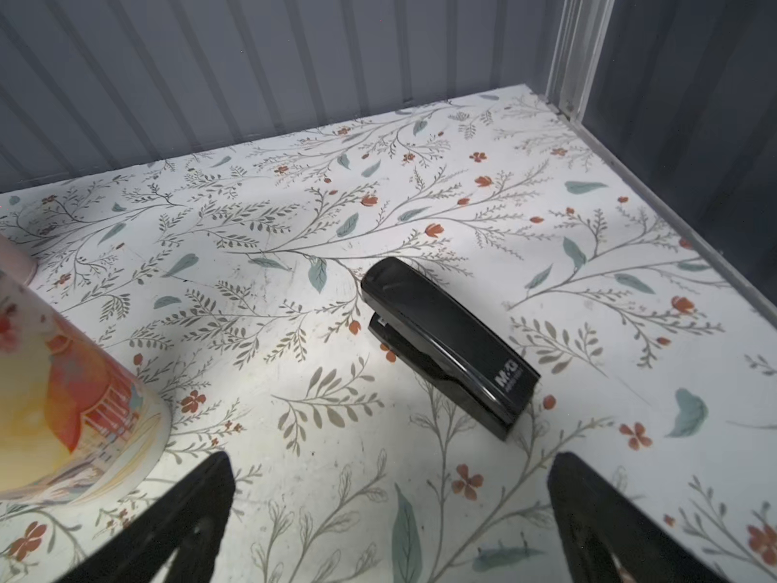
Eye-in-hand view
The distance between the lens and the pink pen holder at (20,265) is 11.8 inches.
To grasp the pink pen holder at (20,265), the jaws have to slide left.
Relative to the gripper, the black stapler at (422,322) is on the right.
Counting only the direction the gripper points, the black stapler at (422,322) is ahead of the jaw tips by 3.0 inches.
